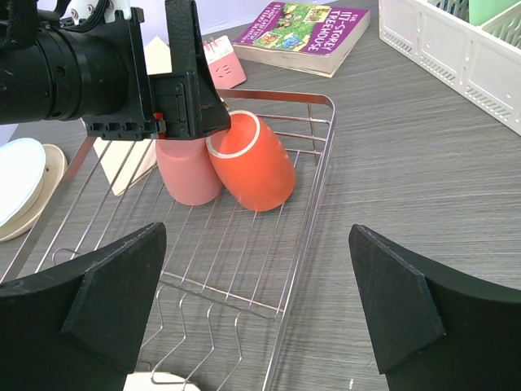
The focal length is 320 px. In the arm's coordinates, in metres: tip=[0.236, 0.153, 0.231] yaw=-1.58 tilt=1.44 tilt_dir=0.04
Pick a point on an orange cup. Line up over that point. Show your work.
Orange cup: pixel (248, 155)
Going straight down, the gripper lands at: (334, 319)
Offset right in the picture ≈ -0.046 m
Offset up in the picture ≈ 0.130 m
Picture right, in the arm's axes = (cos(yaw), sin(yaw)) = (cos(-1.58), sin(-1.58)) = (-0.009, -1.000)
Picture up, in the arm's axes = (-sin(yaw), cos(yaw)) = (1.000, -0.009)
Move = offset right × picture right + offset up × picture up = -0.046 × (-0.009, -1.000) + 0.130 × (1.000, -0.009) = (0.130, 0.045) m
New position = tip + move = (0.236, 0.153) + (0.130, 0.045) = (0.366, 0.198) m
Distance to move = √(0.130² + 0.045²) = 0.138 m
Already lined up (within 0.02 m)? 0.138 ≥ 0.02, so no
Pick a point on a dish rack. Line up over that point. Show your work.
Dish rack: pixel (234, 262)
Going straight down, the gripper lands at: (334, 319)
Offset right in the picture ≈ -0.113 m
Offset up in the picture ≈ 0.071 m
Picture right, in the arm's axes = (cos(yaw), sin(yaw)) = (cos(-1.58), sin(-1.58)) = (-0.009, -1.000)
Picture up, in the arm's axes = (-sin(yaw), cos(yaw)) = (1.000, -0.009)
Move = offset right × picture right + offset up × picture up = -0.113 × (-0.009, -1.000) + 0.071 × (1.000, -0.009) = (0.072, 0.112) m
New position = tip + move = (0.236, 0.153) + (0.072, 0.112) = (0.308, 0.265) m
Distance to move = √(0.072² + 0.112²) = 0.133 m
Already lined up (within 0.02 m)? 0.133 ≥ 0.02, so no
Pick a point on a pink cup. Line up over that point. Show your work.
Pink cup: pixel (192, 182)
Going straight down, the gripper lands at: (334, 319)
Offset right in the picture ≈ -0.130 m
Offset up in the picture ≈ 0.140 m
Picture right, in the arm's axes = (cos(yaw), sin(yaw)) = (cos(-1.58), sin(-1.58)) = (-0.009, -1.000)
Picture up, in the arm's axes = (-sin(yaw), cos(yaw)) = (1.000, -0.009)
Move = offset right × picture right + offset up × picture up = -0.130 × (-0.009, -1.000) + 0.140 × (1.000, -0.009) = (0.141, 0.129) m
New position = tip + move = (0.236, 0.153) + (0.141, 0.129) = (0.377, 0.282) m
Distance to move = √(0.141² + 0.129²) = 0.191 m
Already lined up (within 0.02 m)? 0.191 ≥ 0.02, so no
